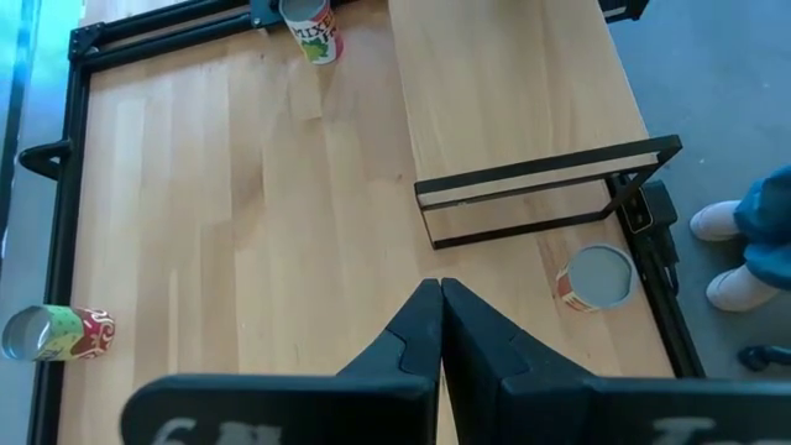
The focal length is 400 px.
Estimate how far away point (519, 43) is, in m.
0.378
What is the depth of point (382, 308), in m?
0.473
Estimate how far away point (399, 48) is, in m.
0.398
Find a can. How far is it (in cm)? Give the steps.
Pixel: (51, 333)
Endpoints: (58, 305), (58, 360)
Apparent size = 360 − 305 = 55 px
Physical size ≈ 6.3 cm
Distance = focal length × physical size / apparent size = 400 × 6.3 / 55 = 45.8 cm
